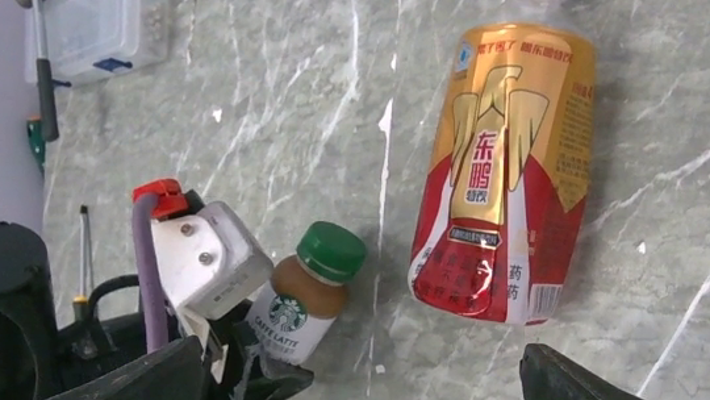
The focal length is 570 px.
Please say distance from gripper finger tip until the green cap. 20.4 centimeters
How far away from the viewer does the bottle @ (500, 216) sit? 25.9 centimeters
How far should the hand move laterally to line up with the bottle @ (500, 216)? right: 5.9 centimeters
